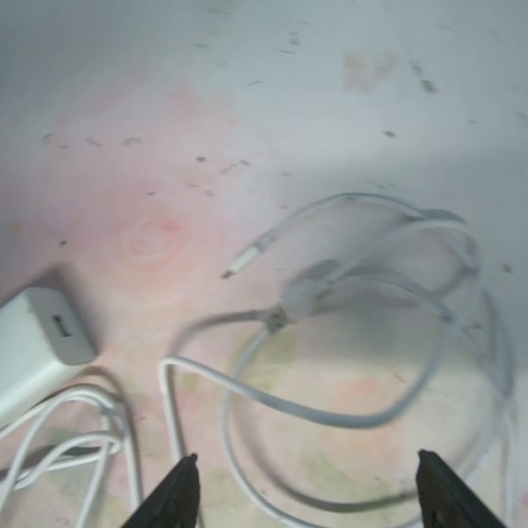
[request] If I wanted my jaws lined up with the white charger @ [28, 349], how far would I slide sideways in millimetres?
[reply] 143 millimeters left
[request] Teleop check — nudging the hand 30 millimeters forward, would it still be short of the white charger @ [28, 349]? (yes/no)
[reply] yes
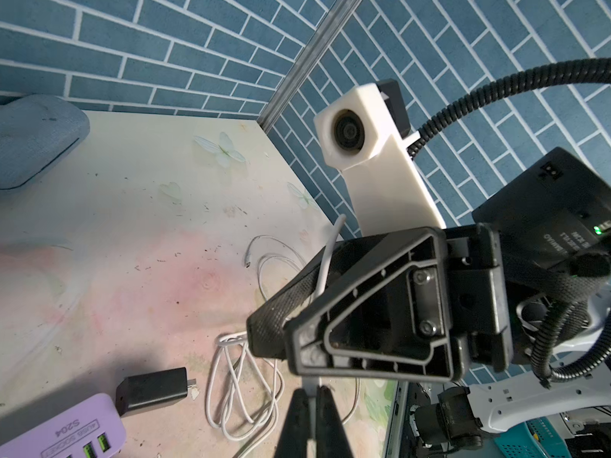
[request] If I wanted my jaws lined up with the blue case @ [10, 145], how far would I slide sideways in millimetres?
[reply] 309 millimeters left
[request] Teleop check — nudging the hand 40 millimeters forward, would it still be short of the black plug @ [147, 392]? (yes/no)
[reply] yes
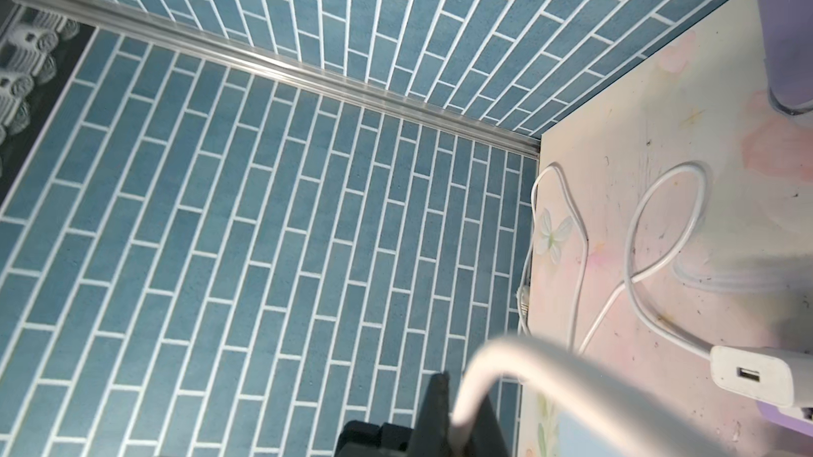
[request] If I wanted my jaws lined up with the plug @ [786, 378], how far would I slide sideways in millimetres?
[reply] 198 millimeters right
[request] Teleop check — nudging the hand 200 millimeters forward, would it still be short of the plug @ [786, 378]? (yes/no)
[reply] no
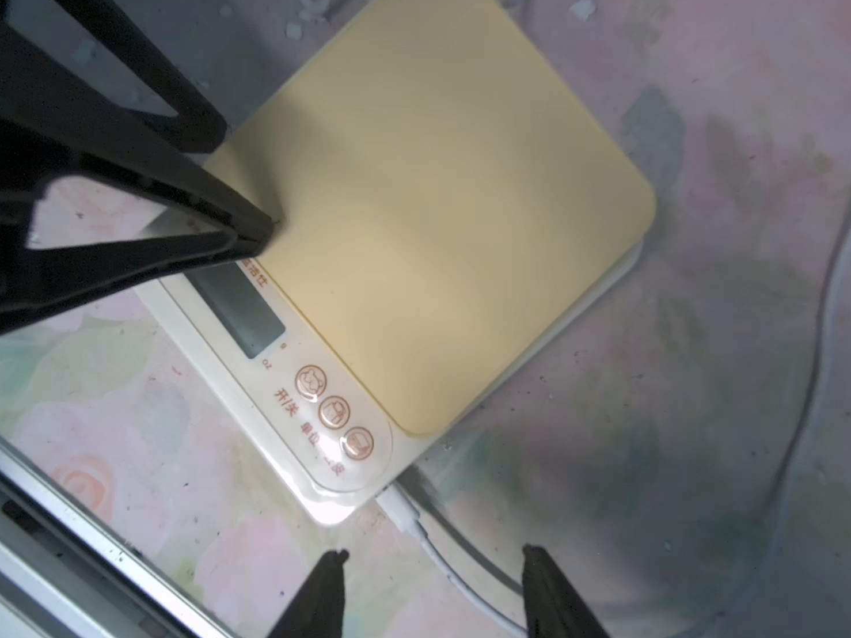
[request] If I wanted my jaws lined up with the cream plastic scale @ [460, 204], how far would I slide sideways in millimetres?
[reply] 11 millimeters right
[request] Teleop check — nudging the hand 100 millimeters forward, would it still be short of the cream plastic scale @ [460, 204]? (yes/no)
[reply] no
